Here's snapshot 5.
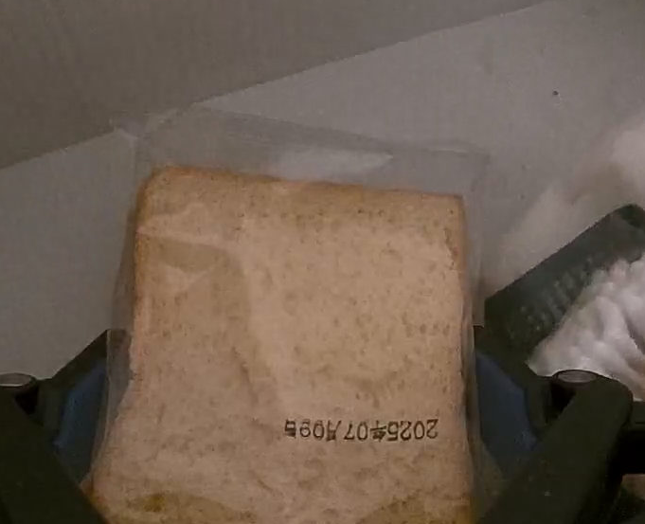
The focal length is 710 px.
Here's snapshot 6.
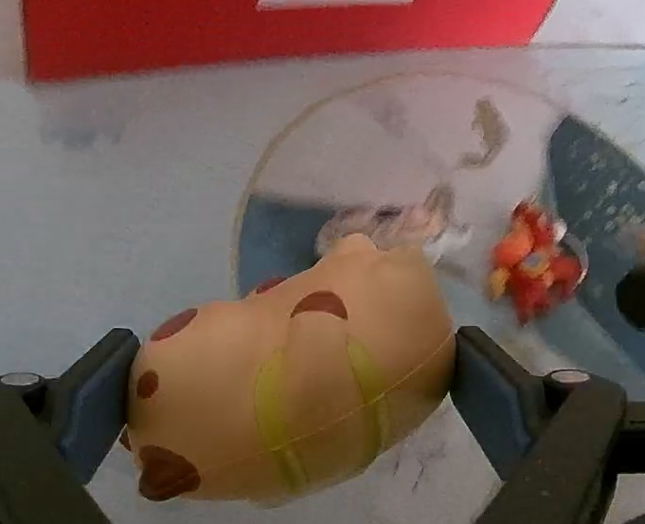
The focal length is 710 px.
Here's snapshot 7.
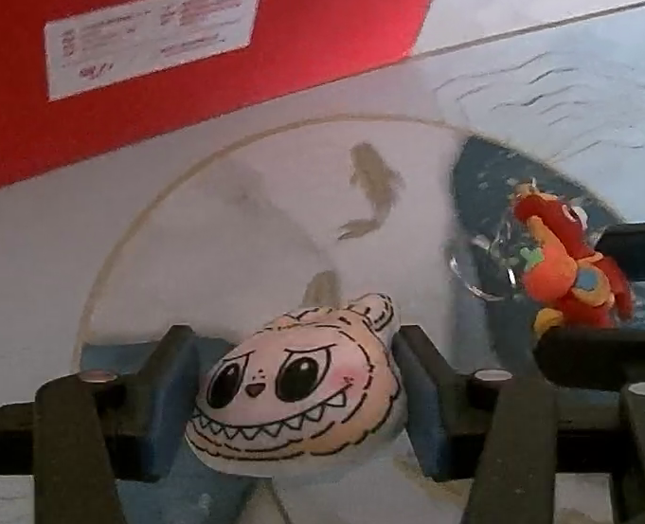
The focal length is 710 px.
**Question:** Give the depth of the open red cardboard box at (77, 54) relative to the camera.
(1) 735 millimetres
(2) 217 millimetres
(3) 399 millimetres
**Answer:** (2) 217 millimetres

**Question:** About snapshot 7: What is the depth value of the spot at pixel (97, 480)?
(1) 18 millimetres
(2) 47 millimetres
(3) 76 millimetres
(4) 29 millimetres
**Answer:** (3) 76 millimetres

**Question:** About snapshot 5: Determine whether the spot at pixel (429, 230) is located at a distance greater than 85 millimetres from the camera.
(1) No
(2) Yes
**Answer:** (2) Yes

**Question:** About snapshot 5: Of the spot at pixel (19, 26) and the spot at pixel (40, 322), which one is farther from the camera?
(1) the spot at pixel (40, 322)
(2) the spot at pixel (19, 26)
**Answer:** (1) the spot at pixel (40, 322)

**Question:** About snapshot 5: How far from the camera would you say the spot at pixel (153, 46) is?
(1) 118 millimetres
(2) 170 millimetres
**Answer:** (2) 170 millimetres

